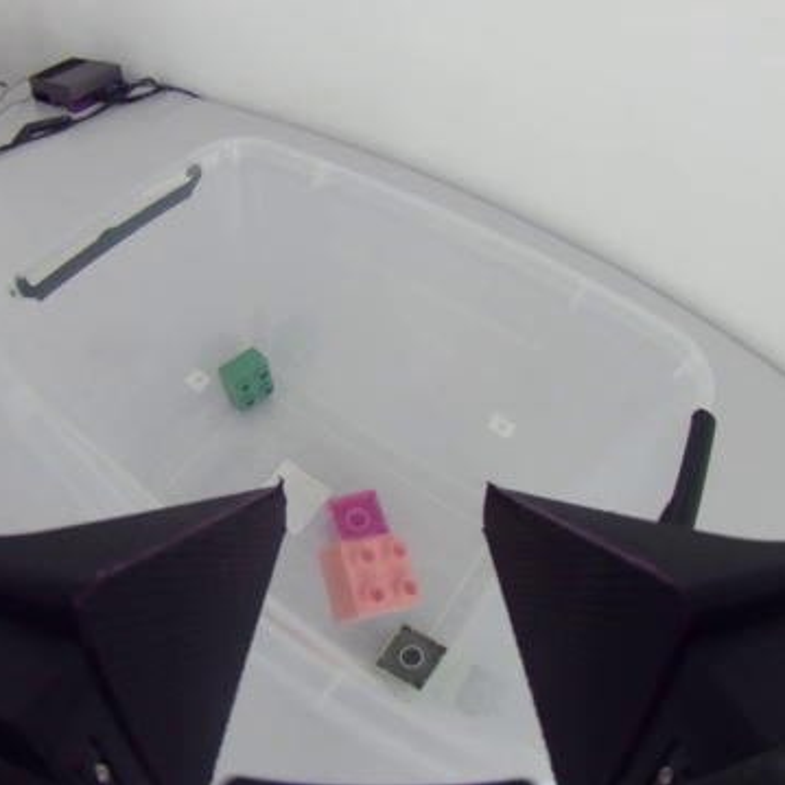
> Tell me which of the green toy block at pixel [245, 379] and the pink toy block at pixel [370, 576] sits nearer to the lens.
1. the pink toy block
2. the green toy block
1
